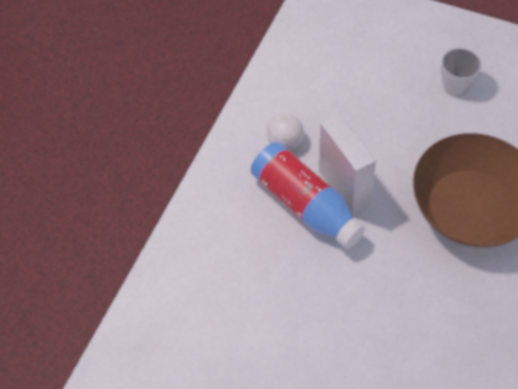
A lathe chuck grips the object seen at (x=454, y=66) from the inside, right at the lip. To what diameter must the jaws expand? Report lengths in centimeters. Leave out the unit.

4

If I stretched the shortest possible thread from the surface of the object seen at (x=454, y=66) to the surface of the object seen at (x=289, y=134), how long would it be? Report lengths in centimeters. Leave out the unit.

18

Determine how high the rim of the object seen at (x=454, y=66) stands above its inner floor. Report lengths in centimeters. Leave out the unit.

4

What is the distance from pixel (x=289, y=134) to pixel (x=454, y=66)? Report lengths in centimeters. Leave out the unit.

23

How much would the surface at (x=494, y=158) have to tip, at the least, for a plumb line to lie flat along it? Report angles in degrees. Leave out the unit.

32

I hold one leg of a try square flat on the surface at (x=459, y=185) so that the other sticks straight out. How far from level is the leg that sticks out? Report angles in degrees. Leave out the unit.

90

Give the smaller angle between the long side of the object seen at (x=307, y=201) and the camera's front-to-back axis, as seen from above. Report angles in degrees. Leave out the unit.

39

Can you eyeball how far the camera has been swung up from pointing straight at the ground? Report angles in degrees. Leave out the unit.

31

